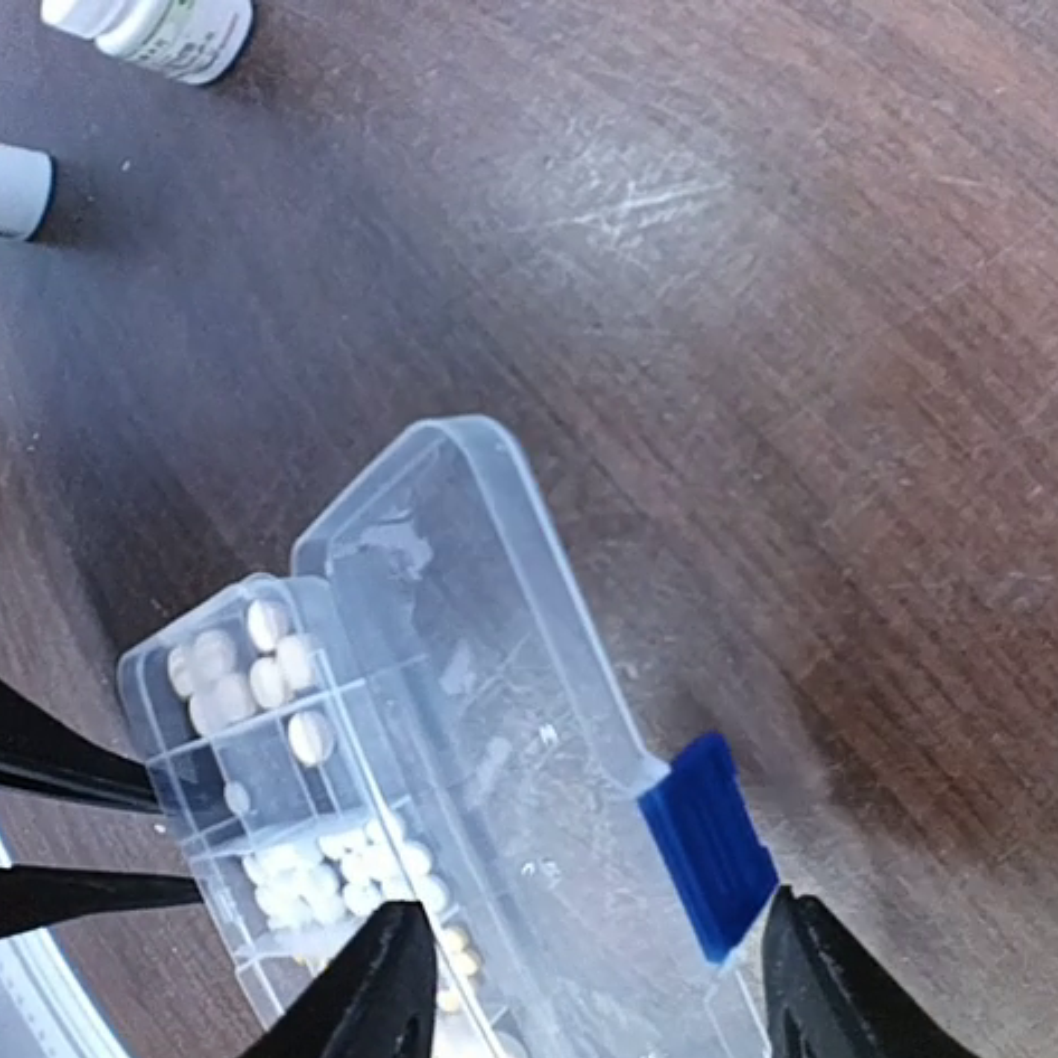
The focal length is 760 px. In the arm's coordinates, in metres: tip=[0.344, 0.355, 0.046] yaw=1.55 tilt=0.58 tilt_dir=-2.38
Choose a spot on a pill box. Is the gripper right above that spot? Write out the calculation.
Pill box: at (392, 721)
Where the gripper would land: (673, 851)
Gap right in the image ~ -0.053 m
Gap up in the image ~ 0.020 m
Image right, in the arm's axes = (cos(yaw), sin(yaw)) = (cos(1.55), sin(1.55)) = (0.021, 1.000)
Image up, in the arm's axes = (-sin(yaw), cos(yaw)) = (-1.000, 0.021)
Move = gap right * image right + gap up * image up = -0.053 * (0.021, 1.000) + 0.020 * (-1.000, 0.021) = (-0.021, -0.053) m
Target = tip + move = (0.344, 0.355) + (-0.021, -0.053) = (0.323, 0.302) m
Length of the move = sqrt((-0.021)**2 + (-0.053)**2) = 0.057 m
Lined up (within 0.02 m)? 0.057 >= 0.02, so no
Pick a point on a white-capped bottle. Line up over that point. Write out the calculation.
White-capped bottle: at (189, 43)
Where the gripper would land: (673, 851)
Gap right in the image ~ -0.109 m
Gap up in the image ~ 0.176 m
Image right, in the arm's axes = (cos(yaw), sin(yaw)) = (cos(1.55), sin(1.55)) = (0.021, 1.000)
Image up, in the arm's axes = (-sin(yaw), cos(yaw)) = (-1.000, 0.021)
Move = gap right * image right + gap up * image up = -0.109 * (0.021, 1.000) + 0.176 * (-1.000, 0.021) = (-0.178, -0.105) m
Target = tip + move = (0.344, 0.355) + (-0.178, -0.105) = (0.166, 0.250) m
Length of the move = sqrt((-0.178)**2 + (-0.105)**2) = 0.207 m
Lined up to begin with (within 0.02 m)? 0.207 >= 0.02, so no
